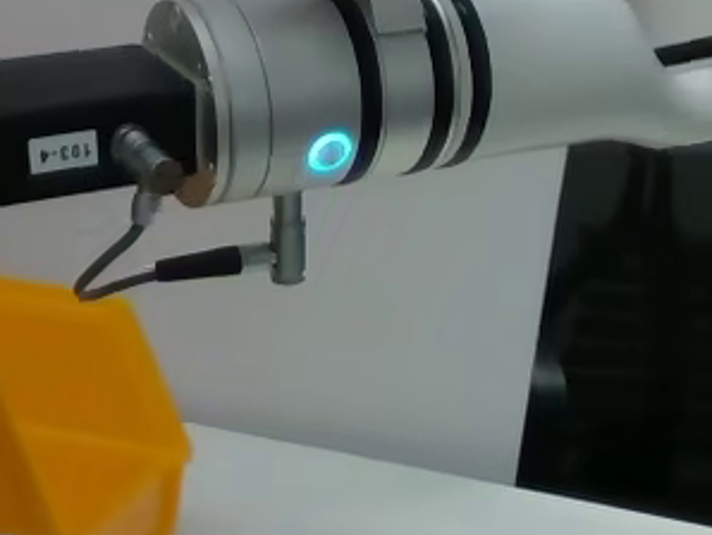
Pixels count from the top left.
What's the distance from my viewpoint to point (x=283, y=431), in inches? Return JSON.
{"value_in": 34}

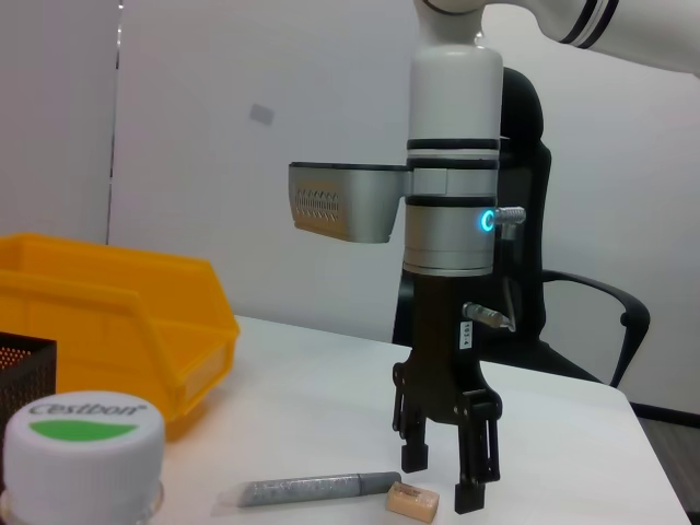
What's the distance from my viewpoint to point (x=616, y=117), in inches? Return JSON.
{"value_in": 89}

